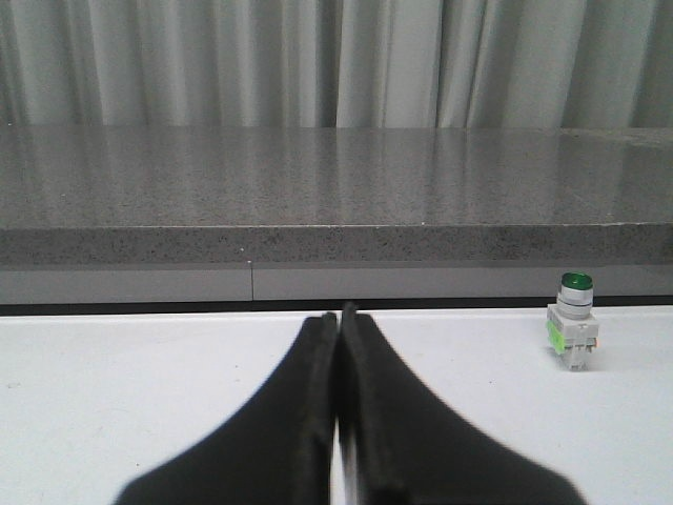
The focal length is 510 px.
[INFO] depth order the spot at pixel (483, 340) vs the spot at pixel (207, 195) - farther: the spot at pixel (207, 195)
[INFO] the spot at pixel (483, 340)–the spot at pixel (384, 464) distance: 45.9 cm
[INFO] depth of the spot at pixel (384, 464): 6.1 cm
[INFO] the spot at pixel (11, 81) distance from viewpoint: 107.8 cm
[INFO] the spot at pixel (93, 97) depth: 110.2 cm
[INFO] estimated depth of the spot at pixel (253, 58): 106.3 cm
[INFO] camera-to-spot at pixel (350, 55) distance: 105.8 cm
[INFO] line length the spot at pixel (207, 195) to the spot at pixel (93, 97): 65.4 cm
